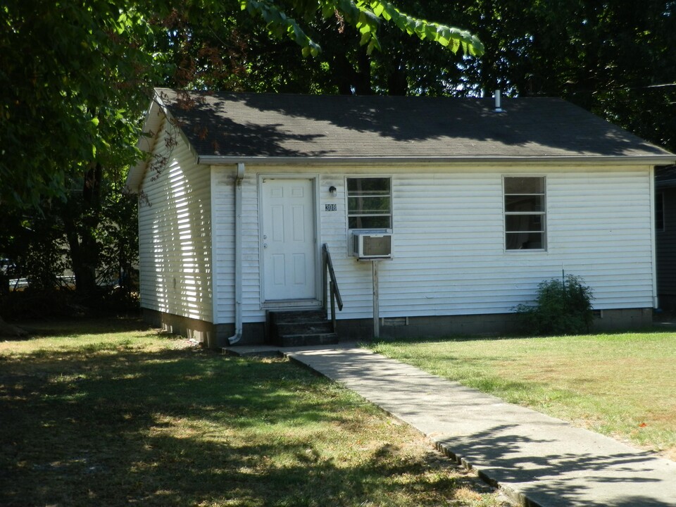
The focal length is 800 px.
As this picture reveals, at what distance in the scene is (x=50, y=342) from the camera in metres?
15.2

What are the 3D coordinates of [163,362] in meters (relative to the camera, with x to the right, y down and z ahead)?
(-2.58, 1.62, 11.84)

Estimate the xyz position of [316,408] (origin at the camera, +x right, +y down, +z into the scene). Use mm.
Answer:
(-213, 1535, 7961)

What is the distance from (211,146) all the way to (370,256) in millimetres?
3227

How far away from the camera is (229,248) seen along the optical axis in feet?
43.8

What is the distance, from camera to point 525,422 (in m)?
6.96

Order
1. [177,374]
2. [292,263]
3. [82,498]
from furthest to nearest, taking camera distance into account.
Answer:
[292,263] > [177,374] > [82,498]

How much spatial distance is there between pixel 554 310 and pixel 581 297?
28.4 inches

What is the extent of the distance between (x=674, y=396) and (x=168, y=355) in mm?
7792

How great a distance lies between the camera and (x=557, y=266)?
48.5ft

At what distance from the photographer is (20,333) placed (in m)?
16.4

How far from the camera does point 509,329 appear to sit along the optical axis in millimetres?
14625

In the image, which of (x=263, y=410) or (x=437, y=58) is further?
(x=437, y=58)

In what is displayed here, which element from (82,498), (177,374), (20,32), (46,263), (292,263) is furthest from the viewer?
(46,263)

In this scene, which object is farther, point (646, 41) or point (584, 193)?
point (646, 41)

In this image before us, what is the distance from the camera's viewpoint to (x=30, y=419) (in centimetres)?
772

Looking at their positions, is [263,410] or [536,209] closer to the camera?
[263,410]

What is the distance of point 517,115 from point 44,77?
12005 millimetres

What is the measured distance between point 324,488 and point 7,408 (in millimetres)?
4378

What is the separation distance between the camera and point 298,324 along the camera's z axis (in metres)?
13.1

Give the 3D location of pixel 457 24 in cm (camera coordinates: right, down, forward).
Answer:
(319, -610, 2139)

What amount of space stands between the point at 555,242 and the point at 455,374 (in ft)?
20.1

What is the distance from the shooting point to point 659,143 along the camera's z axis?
23.7 metres
